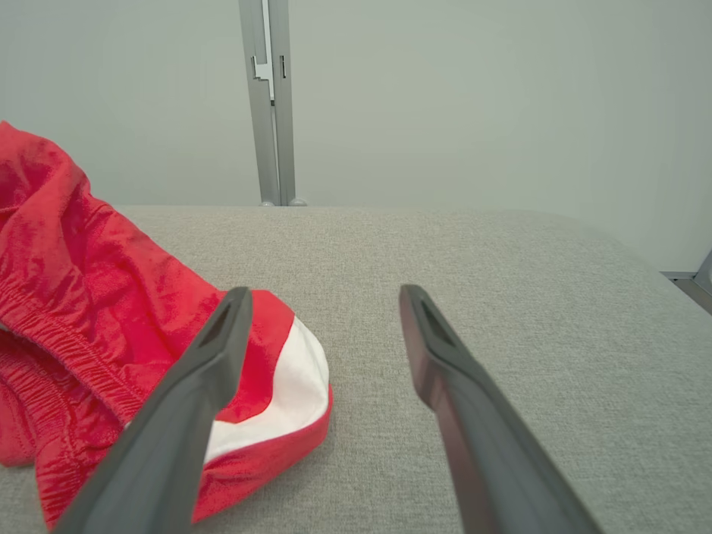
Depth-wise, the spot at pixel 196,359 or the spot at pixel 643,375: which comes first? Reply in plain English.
The spot at pixel 196,359 is the nearer one.
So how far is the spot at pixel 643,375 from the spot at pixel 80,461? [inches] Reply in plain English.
I'd say 12.1 in.
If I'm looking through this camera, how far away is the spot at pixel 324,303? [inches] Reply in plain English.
10.5 in, roughly.
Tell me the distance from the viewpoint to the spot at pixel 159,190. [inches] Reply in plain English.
I'd estimate 27.6 in.
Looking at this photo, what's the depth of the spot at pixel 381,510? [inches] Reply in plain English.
Somewhere near 6.2 in.
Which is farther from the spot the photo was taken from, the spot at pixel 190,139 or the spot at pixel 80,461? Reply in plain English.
The spot at pixel 190,139 is the farther one.
